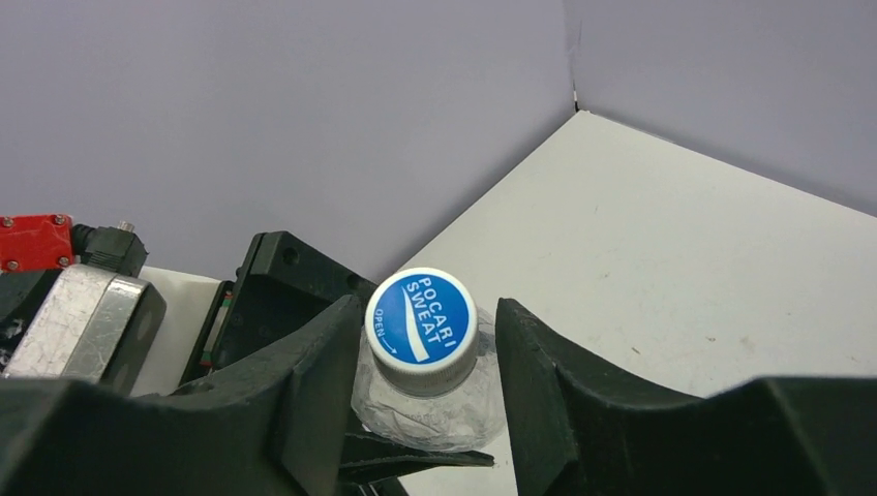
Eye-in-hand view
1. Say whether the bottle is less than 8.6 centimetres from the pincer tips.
yes
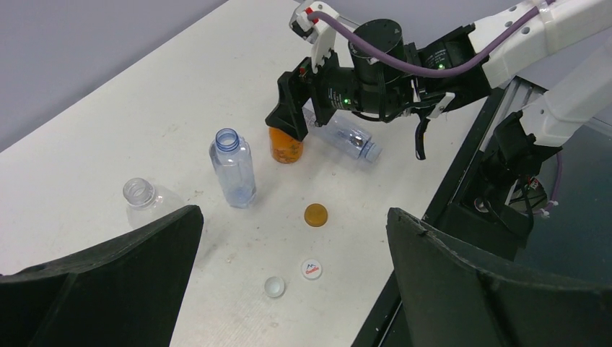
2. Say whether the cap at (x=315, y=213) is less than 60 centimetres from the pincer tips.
yes
